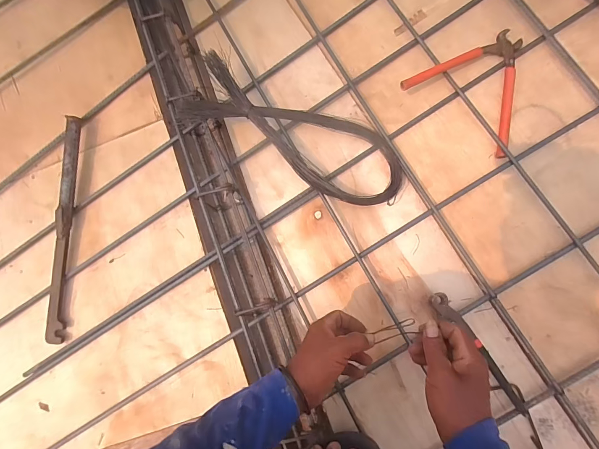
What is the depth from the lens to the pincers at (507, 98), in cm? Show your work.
Opposite edges: (400, 87), (514, 87)
True size parallel to the image plane ≈ 19.6 cm
Apparent size = 514 - 400 = 114 px
Focal length ≈ 320 px
Depth = focal length · true size / apparent size = 320 · 19.6 / 114 = 55.0 cm
